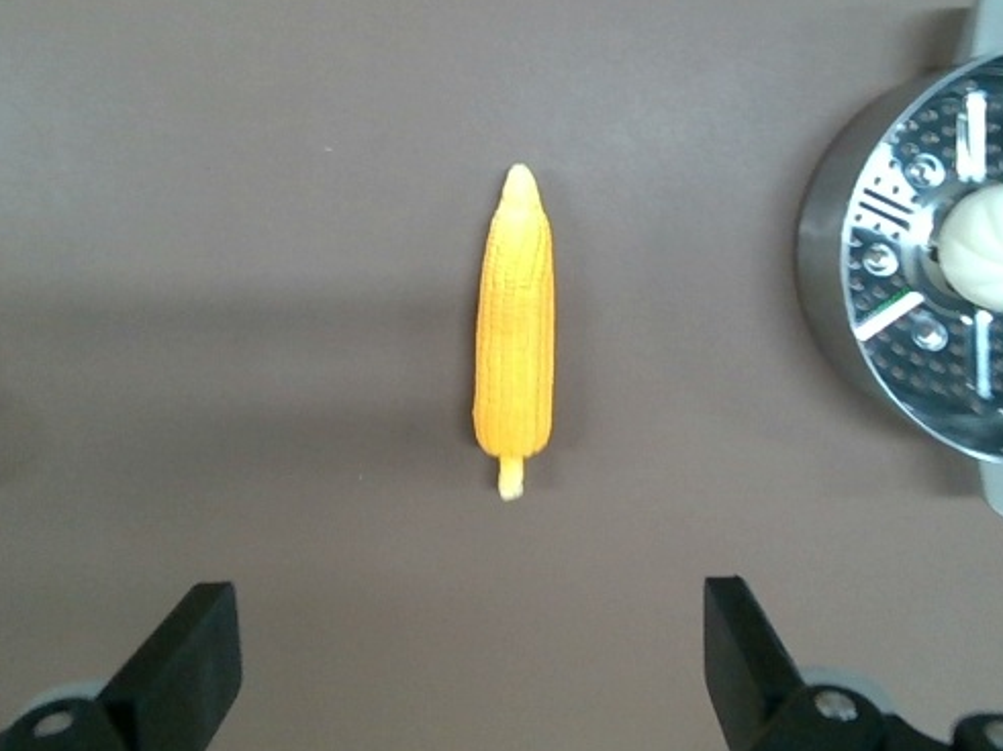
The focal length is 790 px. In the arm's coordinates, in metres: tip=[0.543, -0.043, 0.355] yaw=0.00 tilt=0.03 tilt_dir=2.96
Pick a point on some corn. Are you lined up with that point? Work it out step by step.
Corn: at (513, 321)
Where the gripper would land: (516, 346)
Offset right in the image ≈ -0.001 m
Offset up in the image ≈ 0.015 m
Image right, in the arm's axes = (cos(yaw), sin(yaw)) = (cos(0.00), sin(0.00)) = (1.000, 0.000)
Image up, in the arm's axes = (-sin(yaw), cos(yaw)) = (0.000, 1.000)
Move = offset right * image right + offset up * image up = -0.001 * (1.000, 0.000) + 0.015 * (0.000, 1.000) = (-0.001, 0.015) m
Target = tip + move = (0.543, -0.043) + (-0.001, 0.015) = (0.542, -0.028) m
Distance to move = sqrt((-0.001)^2 + 0.015^2) = 0.015 m
Lined up (within 0.02 m)? 0.015 < 0.02, so yes
